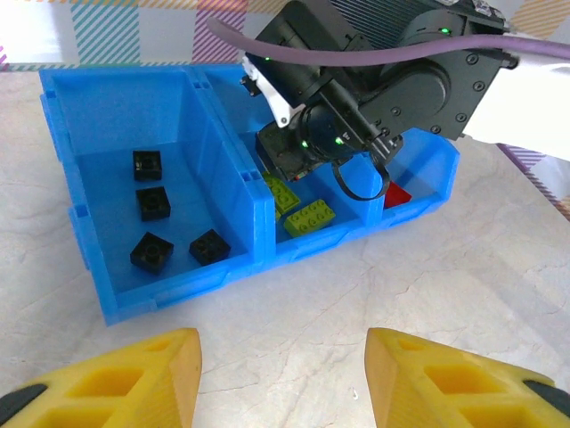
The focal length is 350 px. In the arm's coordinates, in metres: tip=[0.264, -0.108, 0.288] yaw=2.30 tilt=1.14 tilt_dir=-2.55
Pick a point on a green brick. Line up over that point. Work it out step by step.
Green brick: at (315, 216)
Going straight down, the gripper lands: below the picture
Gap right in the picture ~ 0.119 m
Gap up in the picture ~ 0.248 m
Picture right, in the arm's axes = (cos(yaw), sin(yaw)) = (cos(2.30), sin(2.30)) = (-0.666, 0.746)
Picture up, in the arm's axes = (-sin(yaw), cos(yaw)) = (-0.746, -0.666)
Move = gap right * picture right + gap up * picture up = 0.119 * (-0.666, 0.746) + 0.248 * (-0.746, -0.666) = (-0.264, -0.076) m
New position = tip + move = (0.264, -0.108) + (-0.264, -0.076) = (0.000, -0.184) m
Length of the move = sqrt((-0.264)**2 + (-0.076)**2) = 0.275 m
Lined up before the move (within 0.02 m)? 0.275 >= 0.02, so no
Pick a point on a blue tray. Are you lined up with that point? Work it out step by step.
Blue tray: at (192, 113)
Going straight down, the gripper lands: below the picture
Gap right in the picture ~ -0.053 m
Gap up in the picture ~ 0.309 m
Picture right, in the arm's axes = (cos(yaw), sin(yaw)) = (cos(2.30), sin(2.30)) = (-0.666, 0.746)
Picture up, in the arm's axes = (-sin(yaw), cos(yaw)) = (-0.746, -0.666)
Move = gap right * picture right + gap up * picture up = -0.053 * (-0.666, 0.746) + 0.309 * (-0.746, -0.666) = (-0.195, -0.245) m
New position = tip + move = (0.264, -0.108) + (-0.195, -0.245) = (0.069, -0.353) m
Length of the move = sqrt((-0.195)**2 + (-0.245)**2) = 0.313 m
Lined up (within 0.02 m)? 0.313 >= 0.02, so no
